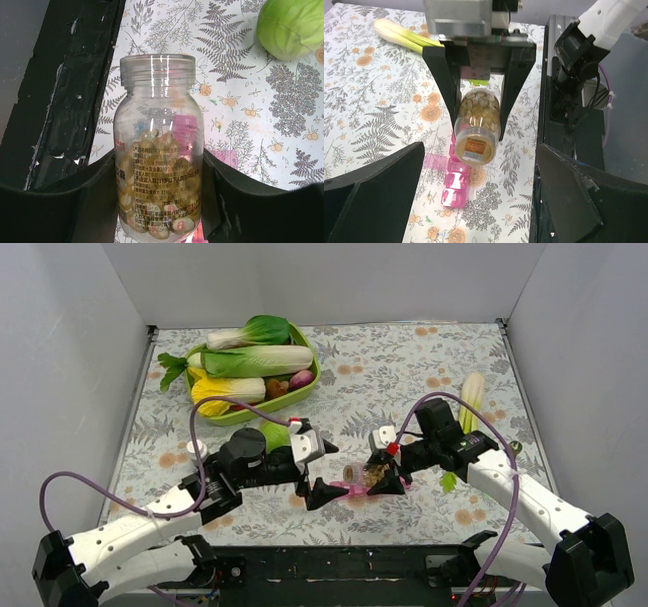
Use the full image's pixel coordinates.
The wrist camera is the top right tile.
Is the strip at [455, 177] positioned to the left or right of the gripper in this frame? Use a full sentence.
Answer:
In this image, the strip at [455, 177] sits on the gripper's left.
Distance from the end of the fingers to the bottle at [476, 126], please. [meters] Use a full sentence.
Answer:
The gap from the gripper tips to the bottle at [476, 126] is around 0.05 meters.
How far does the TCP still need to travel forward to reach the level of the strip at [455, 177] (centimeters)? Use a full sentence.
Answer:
The fingertips would draw level with the strip at [455, 177] after a forward move of 7 centimeters.
